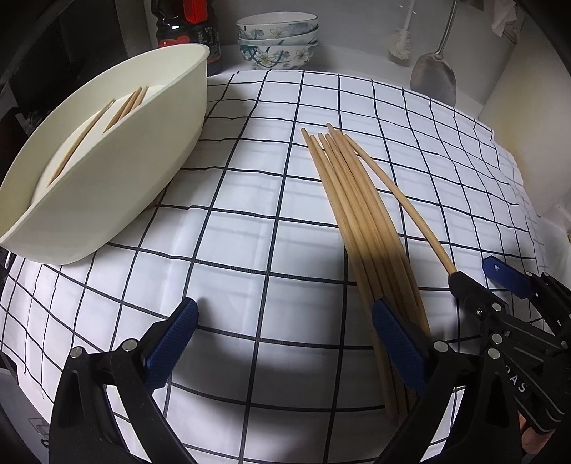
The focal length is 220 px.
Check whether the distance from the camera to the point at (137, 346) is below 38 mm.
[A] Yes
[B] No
[B] No
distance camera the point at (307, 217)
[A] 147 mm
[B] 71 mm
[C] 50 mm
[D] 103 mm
[A] 147 mm
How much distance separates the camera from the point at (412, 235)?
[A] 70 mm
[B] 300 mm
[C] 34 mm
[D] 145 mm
[D] 145 mm
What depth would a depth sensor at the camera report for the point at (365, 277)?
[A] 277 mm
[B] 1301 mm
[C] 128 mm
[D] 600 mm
[C] 128 mm
